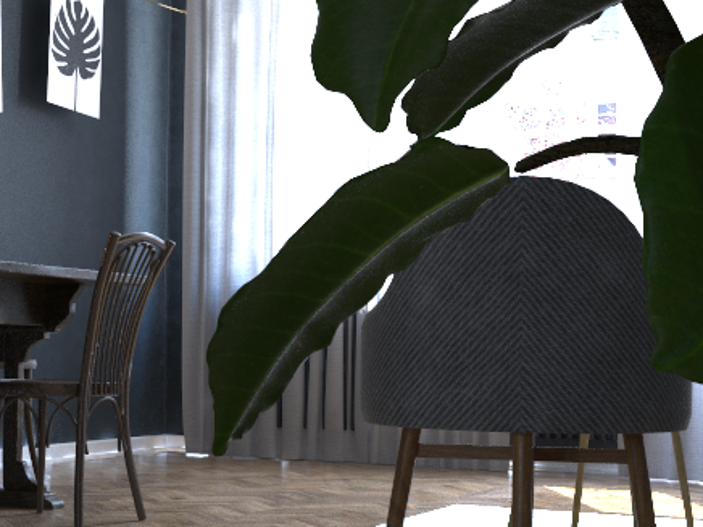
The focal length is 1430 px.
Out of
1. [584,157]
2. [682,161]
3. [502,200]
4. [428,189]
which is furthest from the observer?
[584,157]

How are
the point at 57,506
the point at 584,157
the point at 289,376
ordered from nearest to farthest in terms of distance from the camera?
the point at 289,376
the point at 57,506
the point at 584,157

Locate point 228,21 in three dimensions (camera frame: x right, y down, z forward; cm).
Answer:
(-58, -113, 676)

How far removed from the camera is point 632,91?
603 centimetres

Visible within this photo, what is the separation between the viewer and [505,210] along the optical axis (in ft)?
8.46

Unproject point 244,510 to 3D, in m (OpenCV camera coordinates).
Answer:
(-0.33, 0.77, 4.40)

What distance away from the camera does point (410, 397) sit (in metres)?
2.69

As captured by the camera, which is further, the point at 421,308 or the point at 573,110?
the point at 573,110

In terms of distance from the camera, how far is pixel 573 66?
21.5 feet

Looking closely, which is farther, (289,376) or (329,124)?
(329,124)

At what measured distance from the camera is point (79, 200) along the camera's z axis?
6320mm

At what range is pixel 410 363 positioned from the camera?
2694 mm

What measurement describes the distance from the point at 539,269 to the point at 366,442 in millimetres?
3871

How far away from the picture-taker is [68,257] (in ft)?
20.4

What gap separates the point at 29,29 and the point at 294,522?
2834mm

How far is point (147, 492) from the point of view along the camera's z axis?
487 cm

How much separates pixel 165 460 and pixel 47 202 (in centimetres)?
127

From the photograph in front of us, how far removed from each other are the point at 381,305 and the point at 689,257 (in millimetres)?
2462

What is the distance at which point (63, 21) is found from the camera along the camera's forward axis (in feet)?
19.8

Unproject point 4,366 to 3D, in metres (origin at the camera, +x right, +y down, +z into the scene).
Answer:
(-1.08, 0.32, 4.37)

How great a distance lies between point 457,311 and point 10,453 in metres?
2.18

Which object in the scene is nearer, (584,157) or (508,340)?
(508,340)

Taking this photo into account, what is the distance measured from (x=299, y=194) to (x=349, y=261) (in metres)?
6.01
